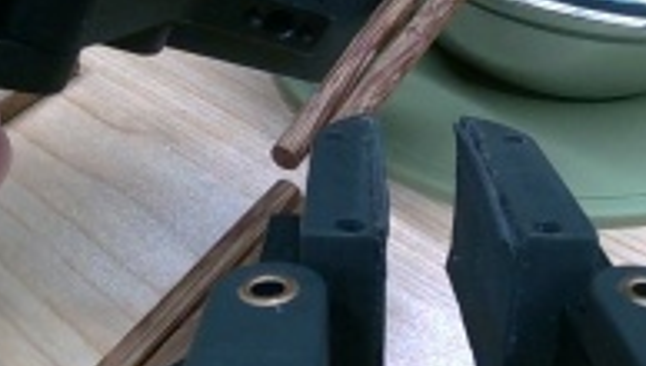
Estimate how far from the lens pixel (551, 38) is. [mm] About 156 mm.
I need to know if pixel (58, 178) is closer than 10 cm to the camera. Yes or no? No.
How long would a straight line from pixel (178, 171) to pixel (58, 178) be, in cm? About 2.8 cm.
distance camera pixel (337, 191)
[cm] About 7.7 cm.
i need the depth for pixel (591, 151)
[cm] About 17.5 cm.
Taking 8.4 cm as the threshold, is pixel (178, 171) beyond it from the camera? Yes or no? Yes.
